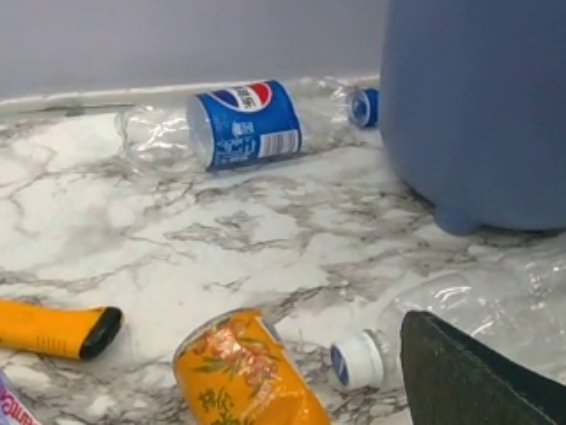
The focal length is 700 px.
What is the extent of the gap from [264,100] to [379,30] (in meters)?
0.181

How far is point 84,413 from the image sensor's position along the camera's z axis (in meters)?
0.396

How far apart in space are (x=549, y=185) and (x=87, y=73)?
0.413 meters

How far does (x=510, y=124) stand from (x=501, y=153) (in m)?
0.023

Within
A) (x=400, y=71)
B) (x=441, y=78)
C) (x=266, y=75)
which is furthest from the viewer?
(x=266, y=75)

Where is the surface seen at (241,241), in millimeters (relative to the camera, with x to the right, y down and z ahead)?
(-31, 22, 511)

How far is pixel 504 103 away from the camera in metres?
0.437

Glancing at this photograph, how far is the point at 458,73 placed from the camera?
0.443m

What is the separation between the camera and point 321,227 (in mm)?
528

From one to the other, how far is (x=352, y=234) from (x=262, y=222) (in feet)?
0.224

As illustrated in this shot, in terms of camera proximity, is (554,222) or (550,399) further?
(554,222)

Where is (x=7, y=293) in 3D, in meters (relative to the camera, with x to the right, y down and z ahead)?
(-0.188, 0.055, 0.458)

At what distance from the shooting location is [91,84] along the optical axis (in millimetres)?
653

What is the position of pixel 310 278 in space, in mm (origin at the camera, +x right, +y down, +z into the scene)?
(18, 47, 488)

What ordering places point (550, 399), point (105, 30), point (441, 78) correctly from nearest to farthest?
point (550, 399)
point (441, 78)
point (105, 30)

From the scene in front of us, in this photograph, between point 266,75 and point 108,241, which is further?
point 266,75

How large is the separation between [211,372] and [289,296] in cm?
12.5

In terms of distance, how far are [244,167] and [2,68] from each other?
0.249 metres

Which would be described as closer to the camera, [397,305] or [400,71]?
[397,305]

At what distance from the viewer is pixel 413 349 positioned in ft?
0.466

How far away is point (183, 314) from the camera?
45.7 cm

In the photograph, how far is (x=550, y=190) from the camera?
0.480 meters

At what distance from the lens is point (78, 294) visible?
462 mm
